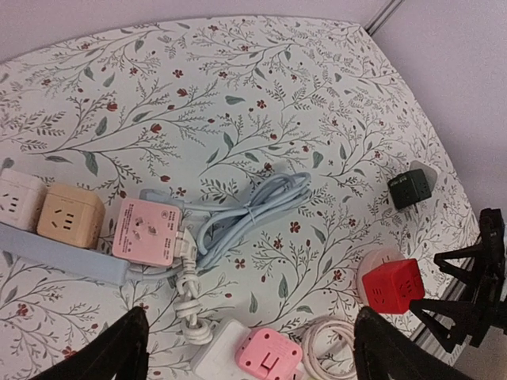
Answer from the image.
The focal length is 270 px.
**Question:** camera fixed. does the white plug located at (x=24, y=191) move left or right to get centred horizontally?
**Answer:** right

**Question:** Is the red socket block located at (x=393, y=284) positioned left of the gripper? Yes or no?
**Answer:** No.

